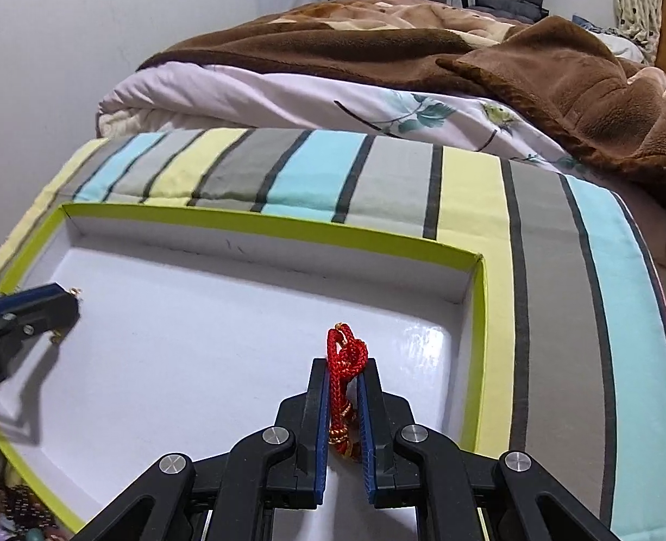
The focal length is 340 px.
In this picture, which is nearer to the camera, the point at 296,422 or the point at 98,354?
the point at 296,422

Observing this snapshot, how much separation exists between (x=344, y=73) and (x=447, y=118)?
8.53 inches

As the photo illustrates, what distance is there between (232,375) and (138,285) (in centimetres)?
8.5

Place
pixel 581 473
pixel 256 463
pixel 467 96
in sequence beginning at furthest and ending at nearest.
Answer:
pixel 467 96
pixel 581 473
pixel 256 463

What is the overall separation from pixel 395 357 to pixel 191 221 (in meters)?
0.120

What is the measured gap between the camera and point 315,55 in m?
0.512

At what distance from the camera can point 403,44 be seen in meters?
0.489

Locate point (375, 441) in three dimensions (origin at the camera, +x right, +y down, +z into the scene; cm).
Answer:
(1.0, 4.0, 7.0)

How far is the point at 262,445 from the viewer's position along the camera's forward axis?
0.067m

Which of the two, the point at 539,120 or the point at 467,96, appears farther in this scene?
the point at 467,96

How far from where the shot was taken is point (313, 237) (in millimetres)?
146

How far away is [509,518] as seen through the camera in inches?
1.77

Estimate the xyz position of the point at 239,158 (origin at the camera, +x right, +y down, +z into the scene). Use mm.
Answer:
(-69, -83, 230)

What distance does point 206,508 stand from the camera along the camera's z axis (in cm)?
5.6

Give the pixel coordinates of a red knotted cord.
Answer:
(343, 357)

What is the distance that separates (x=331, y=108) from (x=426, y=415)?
1.224 ft

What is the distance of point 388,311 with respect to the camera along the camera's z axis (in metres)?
0.147

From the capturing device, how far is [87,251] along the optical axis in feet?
0.637
